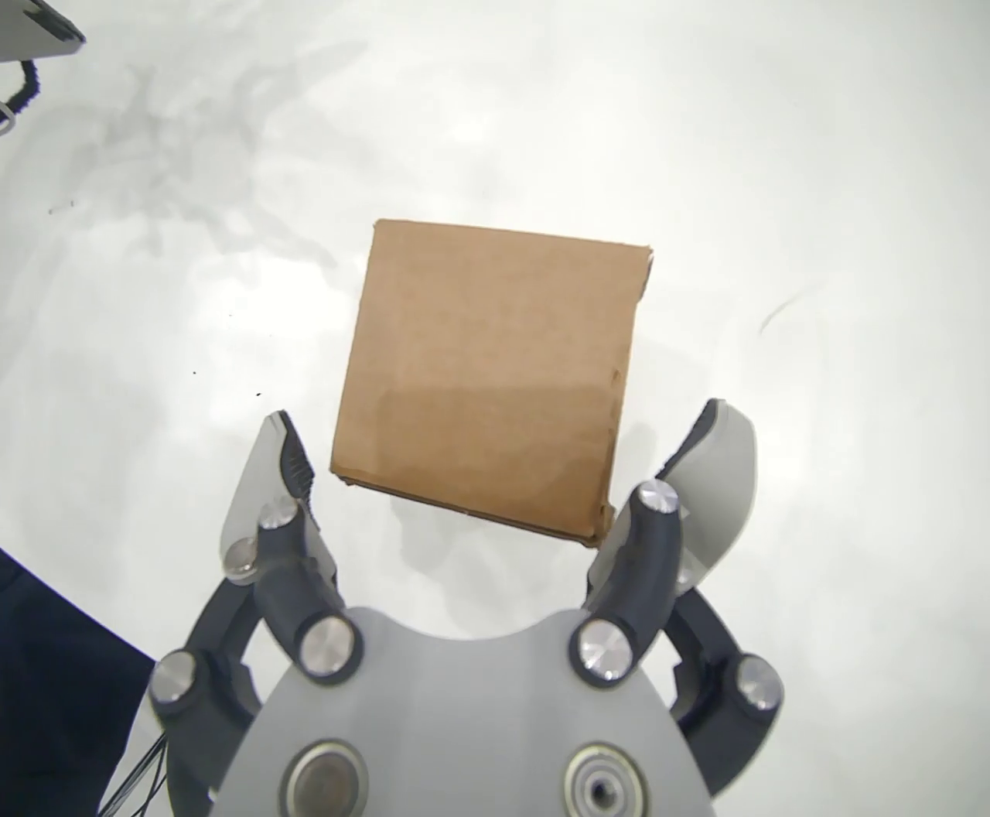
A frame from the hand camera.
1. Before the grasp: does the carton fit within a 30 millimetres grip aperture? (Y/N)
N
2. How much distance separates the camera from the carton? Report lengths in mm.
~101 millimetres
